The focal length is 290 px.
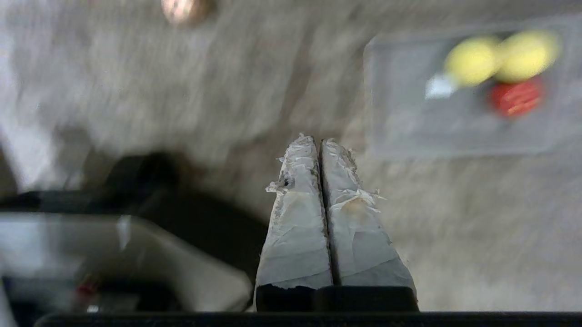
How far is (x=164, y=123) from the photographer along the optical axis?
1.843 feet

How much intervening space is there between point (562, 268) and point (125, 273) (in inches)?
31.91

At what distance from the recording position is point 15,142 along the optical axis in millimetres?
617

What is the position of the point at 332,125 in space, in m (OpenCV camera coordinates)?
(0.074, -0.074, 0.526)

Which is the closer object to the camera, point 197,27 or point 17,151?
point 197,27

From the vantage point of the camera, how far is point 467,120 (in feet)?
1.603

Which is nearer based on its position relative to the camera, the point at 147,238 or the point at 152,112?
the point at 147,238

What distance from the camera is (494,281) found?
636mm

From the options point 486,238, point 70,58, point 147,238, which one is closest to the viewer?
point 147,238

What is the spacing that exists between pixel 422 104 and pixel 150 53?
473 millimetres

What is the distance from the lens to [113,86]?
1.774 ft

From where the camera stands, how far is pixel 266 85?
1.676 ft

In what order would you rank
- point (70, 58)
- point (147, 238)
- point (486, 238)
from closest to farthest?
point (147, 238) → point (70, 58) → point (486, 238)

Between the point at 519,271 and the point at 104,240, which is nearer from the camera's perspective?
the point at 104,240

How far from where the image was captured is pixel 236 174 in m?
0.591

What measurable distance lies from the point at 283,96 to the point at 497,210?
0.462m

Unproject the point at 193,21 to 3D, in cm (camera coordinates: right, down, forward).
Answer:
(-16.0, -24.0, 48.0)

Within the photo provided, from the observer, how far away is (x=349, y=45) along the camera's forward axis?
1.538 ft

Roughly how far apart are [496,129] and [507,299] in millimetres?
418

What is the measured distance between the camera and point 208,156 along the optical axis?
22.87 inches

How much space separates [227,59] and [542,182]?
0.607 meters

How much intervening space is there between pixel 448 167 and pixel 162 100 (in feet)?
1.771

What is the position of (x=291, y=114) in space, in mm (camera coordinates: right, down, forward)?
(0, -93, 527)
